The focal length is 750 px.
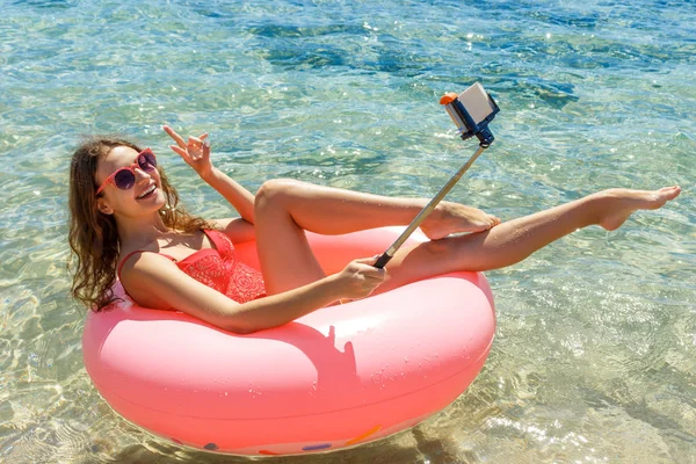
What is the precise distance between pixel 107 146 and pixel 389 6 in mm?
7937

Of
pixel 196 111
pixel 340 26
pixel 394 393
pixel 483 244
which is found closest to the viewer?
pixel 394 393

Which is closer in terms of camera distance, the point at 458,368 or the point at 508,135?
the point at 458,368

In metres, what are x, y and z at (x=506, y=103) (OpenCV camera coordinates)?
(1.39, -1.12, 6.62)

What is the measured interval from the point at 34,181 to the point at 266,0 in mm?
6057

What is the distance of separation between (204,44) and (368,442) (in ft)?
21.3

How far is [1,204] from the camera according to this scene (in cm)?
473

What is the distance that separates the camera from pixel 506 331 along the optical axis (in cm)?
356

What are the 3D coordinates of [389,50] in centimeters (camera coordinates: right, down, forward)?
(45, -199, 826)

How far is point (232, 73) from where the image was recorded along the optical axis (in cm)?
738

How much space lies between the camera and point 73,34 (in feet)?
28.5

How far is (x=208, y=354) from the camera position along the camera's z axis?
7.92ft

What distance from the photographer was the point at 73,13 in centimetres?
948

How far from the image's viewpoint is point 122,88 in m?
6.90

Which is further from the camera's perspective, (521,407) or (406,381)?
(521,407)

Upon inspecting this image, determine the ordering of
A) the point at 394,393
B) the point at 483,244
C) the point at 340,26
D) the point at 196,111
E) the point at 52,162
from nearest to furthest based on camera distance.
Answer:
1. the point at 394,393
2. the point at 483,244
3. the point at 52,162
4. the point at 196,111
5. the point at 340,26

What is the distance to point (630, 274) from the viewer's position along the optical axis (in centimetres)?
397

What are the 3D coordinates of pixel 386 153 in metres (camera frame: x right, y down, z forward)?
(0.29, -0.58, 5.54)

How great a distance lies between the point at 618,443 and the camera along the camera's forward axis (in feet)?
9.27

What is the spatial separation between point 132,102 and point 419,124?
98.5 inches

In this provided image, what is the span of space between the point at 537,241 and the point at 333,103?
13.0ft

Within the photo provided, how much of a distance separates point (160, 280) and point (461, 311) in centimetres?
107
